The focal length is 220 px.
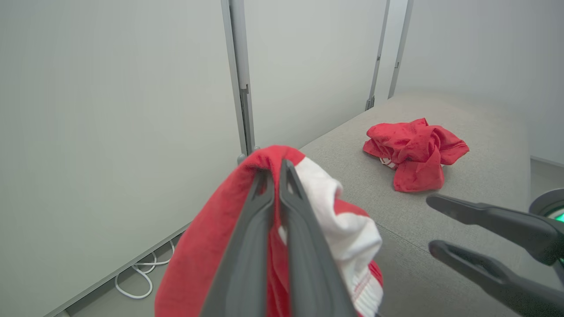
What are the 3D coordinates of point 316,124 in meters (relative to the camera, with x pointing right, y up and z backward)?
(0.186, 0.150, -1.193)

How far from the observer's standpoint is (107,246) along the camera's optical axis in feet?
1.934

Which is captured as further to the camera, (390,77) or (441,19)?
(390,77)

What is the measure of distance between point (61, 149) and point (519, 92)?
5.742ft

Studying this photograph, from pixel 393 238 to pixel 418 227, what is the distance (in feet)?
0.162

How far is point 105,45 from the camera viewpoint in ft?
1.472

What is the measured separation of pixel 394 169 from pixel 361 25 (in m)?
0.990

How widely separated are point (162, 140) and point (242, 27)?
42.2 centimetres

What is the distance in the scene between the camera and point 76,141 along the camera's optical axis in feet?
1.526

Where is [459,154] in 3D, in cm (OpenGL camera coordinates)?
(36.6, -0.5, -43.7)

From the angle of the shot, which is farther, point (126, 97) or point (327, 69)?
point (327, 69)

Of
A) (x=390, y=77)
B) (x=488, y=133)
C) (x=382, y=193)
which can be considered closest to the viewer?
(x=382, y=193)

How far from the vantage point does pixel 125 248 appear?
629 millimetres

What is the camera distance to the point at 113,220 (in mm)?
580

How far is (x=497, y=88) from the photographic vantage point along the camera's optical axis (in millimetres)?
1049

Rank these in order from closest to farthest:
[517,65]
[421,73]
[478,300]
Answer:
[478,300], [517,65], [421,73]

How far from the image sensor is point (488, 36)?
3.249 ft

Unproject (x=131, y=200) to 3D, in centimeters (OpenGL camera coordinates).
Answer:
(-42.9, -13.7, -59.8)

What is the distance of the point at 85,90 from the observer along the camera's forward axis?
0.449m

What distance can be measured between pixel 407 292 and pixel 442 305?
57mm

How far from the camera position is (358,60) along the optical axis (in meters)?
1.278

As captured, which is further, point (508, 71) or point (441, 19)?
point (441, 19)

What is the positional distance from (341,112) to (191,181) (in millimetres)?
994
